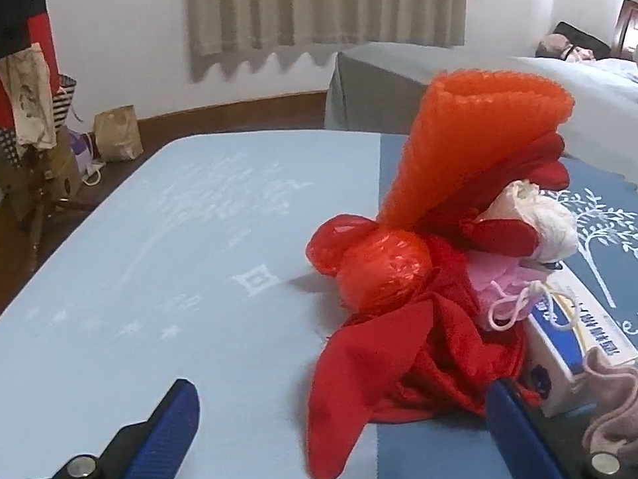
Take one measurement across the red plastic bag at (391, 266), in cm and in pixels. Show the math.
True size ≈ 5.3 cm
Opposite edges: (340, 296), (426, 246)
Size in pixels = √((426 - 340)² + (296 - 246)²) = 99 px
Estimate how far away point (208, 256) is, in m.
0.280
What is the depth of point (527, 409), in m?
0.092
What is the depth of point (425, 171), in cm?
20.0
